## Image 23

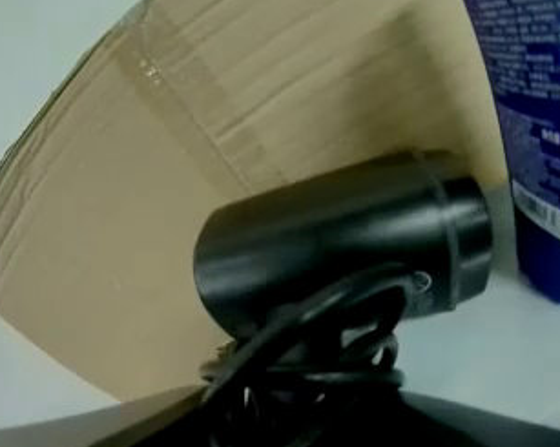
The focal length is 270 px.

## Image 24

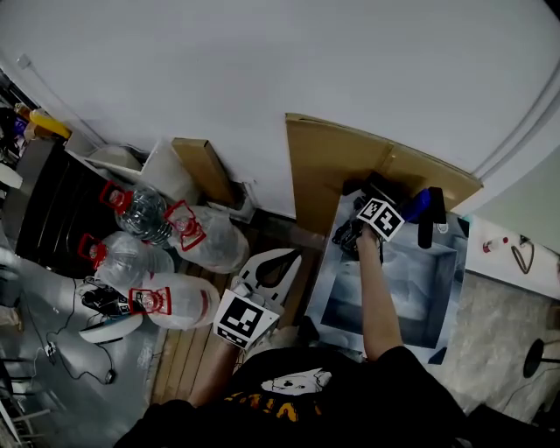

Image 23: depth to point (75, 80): 131 millimeters
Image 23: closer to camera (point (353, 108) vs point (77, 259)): point (353, 108)
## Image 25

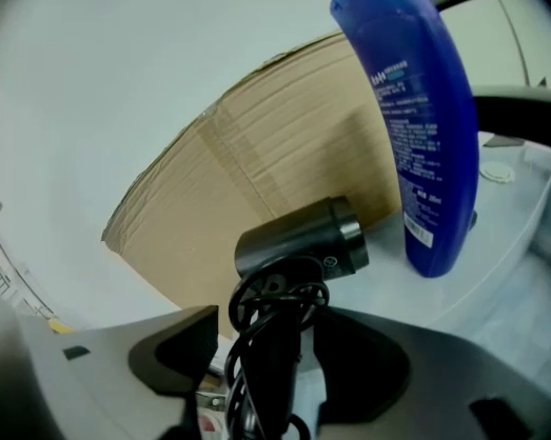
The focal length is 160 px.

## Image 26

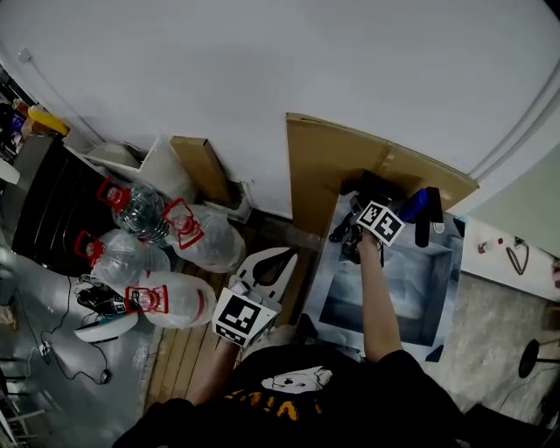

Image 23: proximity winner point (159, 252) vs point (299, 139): point (299, 139)
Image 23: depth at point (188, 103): 137 millimeters
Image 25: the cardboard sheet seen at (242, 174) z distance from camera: 161 millimeters
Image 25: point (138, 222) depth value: 192 millimeters
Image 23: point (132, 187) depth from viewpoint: 156 millimeters
